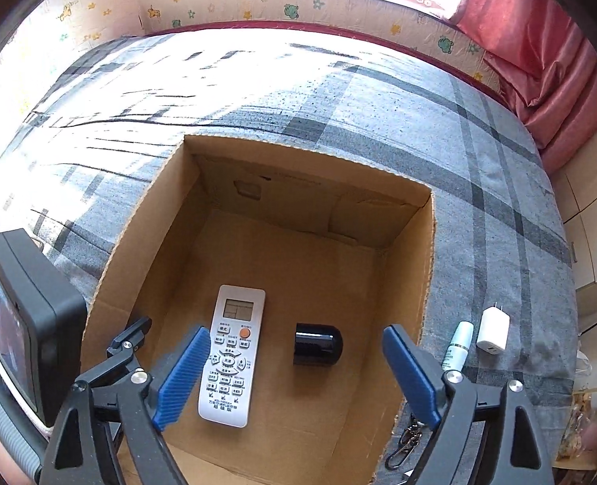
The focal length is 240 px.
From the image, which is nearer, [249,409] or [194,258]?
[249,409]

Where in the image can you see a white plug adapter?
(493,331)

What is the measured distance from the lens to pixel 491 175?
1.171 feet

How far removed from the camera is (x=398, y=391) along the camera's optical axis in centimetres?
11.5

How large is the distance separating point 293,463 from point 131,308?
0.693 feet

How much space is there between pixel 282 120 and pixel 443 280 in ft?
1.100

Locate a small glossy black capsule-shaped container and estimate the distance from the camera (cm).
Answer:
(317, 344), 18.6 cm

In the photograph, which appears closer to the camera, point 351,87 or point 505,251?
point 505,251

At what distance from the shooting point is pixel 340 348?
18.7 centimetres

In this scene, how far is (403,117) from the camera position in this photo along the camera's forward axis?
0.398 metres

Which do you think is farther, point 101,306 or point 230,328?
point 230,328

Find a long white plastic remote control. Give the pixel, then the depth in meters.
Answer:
(234, 353), 0.194 meters

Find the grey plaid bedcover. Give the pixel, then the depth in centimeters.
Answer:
(381, 105), 40.8 centimeters

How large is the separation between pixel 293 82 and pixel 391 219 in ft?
1.280

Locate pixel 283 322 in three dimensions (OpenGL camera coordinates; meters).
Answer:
(-0.015, -0.078, -0.227)

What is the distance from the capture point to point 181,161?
0.623 ft

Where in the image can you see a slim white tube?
(456, 346)

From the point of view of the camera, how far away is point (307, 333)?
0.191 meters

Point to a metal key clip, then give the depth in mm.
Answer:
[405, 444], 171 mm

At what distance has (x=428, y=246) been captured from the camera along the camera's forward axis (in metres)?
0.146

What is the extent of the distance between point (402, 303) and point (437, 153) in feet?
1.082

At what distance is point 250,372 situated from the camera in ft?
0.614

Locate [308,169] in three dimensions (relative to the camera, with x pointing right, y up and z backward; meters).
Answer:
(0.008, 0.057, -0.183)
